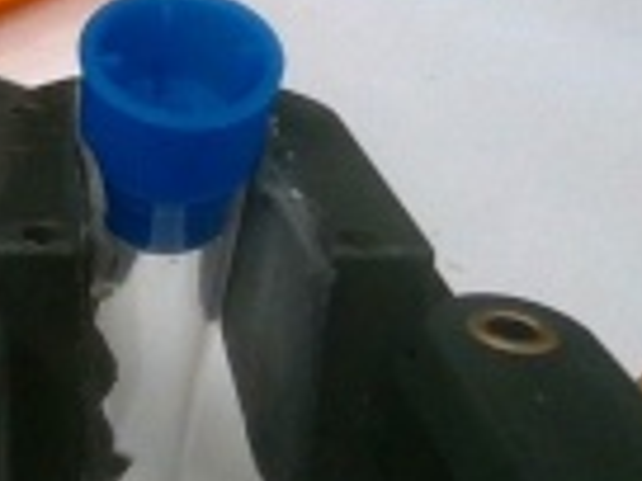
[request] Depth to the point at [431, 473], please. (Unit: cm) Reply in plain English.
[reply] Seen from the camera, the point at [431, 473] lies at a depth of 7.8 cm.
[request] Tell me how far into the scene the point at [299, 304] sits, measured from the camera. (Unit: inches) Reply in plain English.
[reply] From the viewpoint of this photo, the point at [299, 304] is 3.2 in away.
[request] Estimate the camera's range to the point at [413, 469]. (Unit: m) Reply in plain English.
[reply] The point at [413, 469] lies at roughly 0.080 m from the camera.
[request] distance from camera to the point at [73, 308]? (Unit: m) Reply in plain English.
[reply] From where the picture was taken, the point at [73, 308] is about 0.074 m away.
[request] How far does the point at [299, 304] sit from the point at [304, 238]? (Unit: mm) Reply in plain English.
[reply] A straight line from the point at [304, 238] to the point at [299, 304] would be 5 mm long.
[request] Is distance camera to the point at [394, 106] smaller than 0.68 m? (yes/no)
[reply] Yes.
